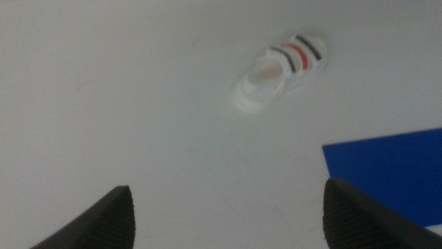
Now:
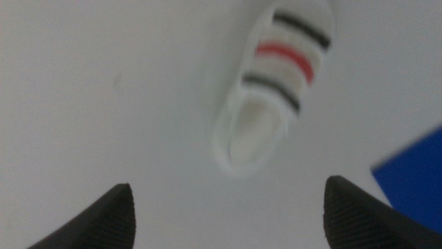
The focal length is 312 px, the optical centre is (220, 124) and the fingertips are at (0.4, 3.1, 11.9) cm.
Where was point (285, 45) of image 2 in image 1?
[298, 46]
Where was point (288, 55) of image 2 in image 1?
[298, 51]
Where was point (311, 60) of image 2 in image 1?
[308, 60]
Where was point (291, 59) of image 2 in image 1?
[298, 53]
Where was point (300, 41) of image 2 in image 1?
[306, 50]
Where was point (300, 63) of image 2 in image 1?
[302, 58]
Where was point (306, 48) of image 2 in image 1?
[308, 54]
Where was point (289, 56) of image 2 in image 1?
[298, 51]
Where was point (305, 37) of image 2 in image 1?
[309, 50]
